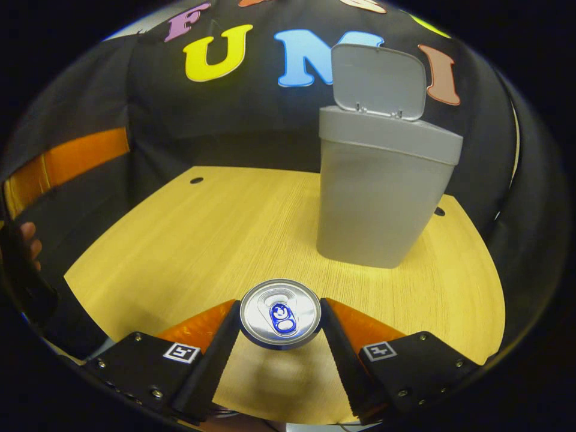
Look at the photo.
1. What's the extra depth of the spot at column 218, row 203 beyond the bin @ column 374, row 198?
About 26.7 cm.
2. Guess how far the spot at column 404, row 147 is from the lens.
About 16.9 cm.
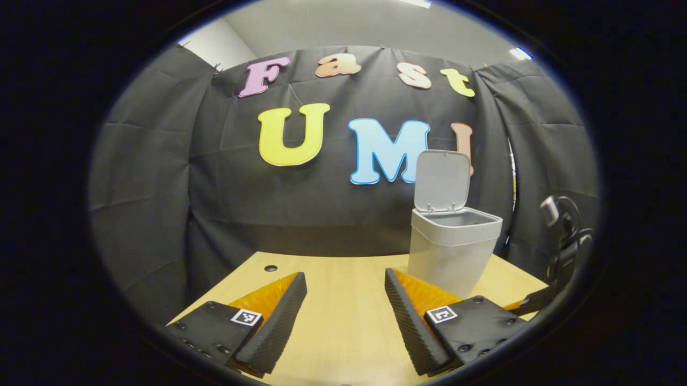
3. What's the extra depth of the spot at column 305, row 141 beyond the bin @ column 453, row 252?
About 38.9 cm.
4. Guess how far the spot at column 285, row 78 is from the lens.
About 66.8 cm.
